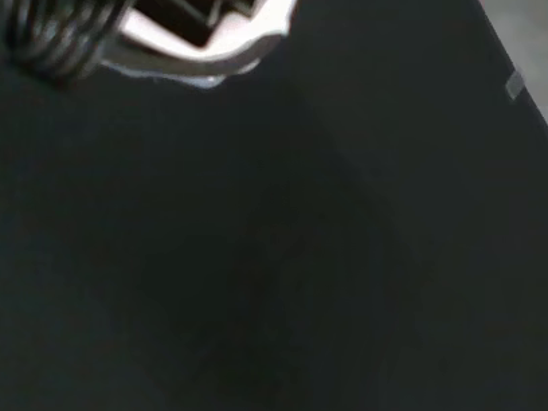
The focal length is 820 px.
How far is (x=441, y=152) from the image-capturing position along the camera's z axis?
27.57 inches

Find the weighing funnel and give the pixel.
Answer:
(206,63)

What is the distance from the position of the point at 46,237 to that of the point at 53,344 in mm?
54

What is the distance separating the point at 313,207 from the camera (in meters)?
0.564

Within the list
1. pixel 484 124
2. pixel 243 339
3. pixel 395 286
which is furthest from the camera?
pixel 484 124

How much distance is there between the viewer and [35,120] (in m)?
0.430

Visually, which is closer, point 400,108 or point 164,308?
point 164,308

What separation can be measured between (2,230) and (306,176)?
0.228 m

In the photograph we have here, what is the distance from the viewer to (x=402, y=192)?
0.643 m

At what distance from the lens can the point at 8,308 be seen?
394mm

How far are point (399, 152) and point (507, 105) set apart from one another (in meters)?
0.209

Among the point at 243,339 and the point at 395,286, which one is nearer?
the point at 243,339

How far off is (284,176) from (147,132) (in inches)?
4.33

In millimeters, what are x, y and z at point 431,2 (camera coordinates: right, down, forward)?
(145, -188, 753)

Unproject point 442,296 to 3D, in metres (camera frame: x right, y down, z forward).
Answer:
(0.134, 0.072, 0.646)

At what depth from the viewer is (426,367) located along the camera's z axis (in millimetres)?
607

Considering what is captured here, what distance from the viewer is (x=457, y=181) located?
0.706 m

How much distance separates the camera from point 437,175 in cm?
68.6
